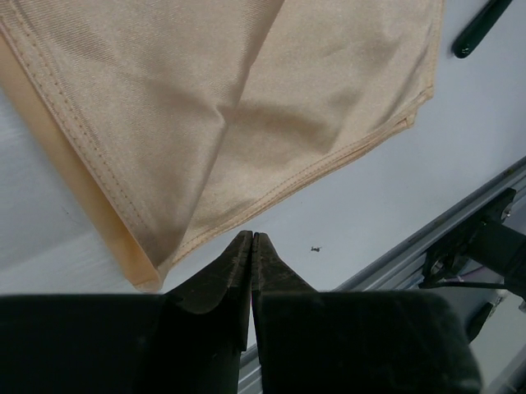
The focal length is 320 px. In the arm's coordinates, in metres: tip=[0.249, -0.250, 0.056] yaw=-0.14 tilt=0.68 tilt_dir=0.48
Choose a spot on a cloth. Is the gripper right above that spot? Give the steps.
Cloth: pixel (198, 111)
Spot straight below the gripper: (213, 199)
Gap right in the picture ≈ -0.005 m
Gap up in the picture ≈ 0.051 m
Picture right, in the arm's axes = (cos(yaw), sin(yaw)) = (cos(-0.14), sin(-0.14)) = (0.990, -0.140)
Picture up, in the arm's axes = (-sin(yaw), cos(yaw)) = (0.140, 0.990)
Move = gap right × picture right + gap up × picture up = -0.005 × (0.990, -0.140) + 0.051 × (0.140, 0.990) = (0.002, 0.051) m
Target = tip + move = (0.249, -0.250) + (0.002, 0.051) = (0.251, -0.199) m
Length of the move = √(0.002² + 0.051²) = 0.051 m
Lined up (within 0.02 m)? 0.051 ≥ 0.02, so no
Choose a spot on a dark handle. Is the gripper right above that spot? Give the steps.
Dark handle: pixel (481, 25)
Spot straight below the gripper: (213, 199)
Gap right in the picture ≈ 0.222 m
Gap up in the picture ≈ 0.084 m
Picture right, in the arm's axes = (cos(yaw), sin(yaw)) = (cos(-0.14), sin(-0.14)) = (0.990, -0.140)
Picture up, in the arm's axes = (-sin(yaw), cos(yaw)) = (0.140, 0.990)
Move = gap right × picture right + gap up × picture up = 0.222 × (0.990, -0.140) + 0.084 × (0.140, 0.990) = (0.232, 0.052) m
Target = tip + move = (0.249, -0.250) + (0.232, 0.052) = (0.481, -0.198) m
Length of the move = √(0.232² + 0.052²) = 0.238 m
Lined up (within 0.02 m)? 0.238 ≥ 0.02, so no
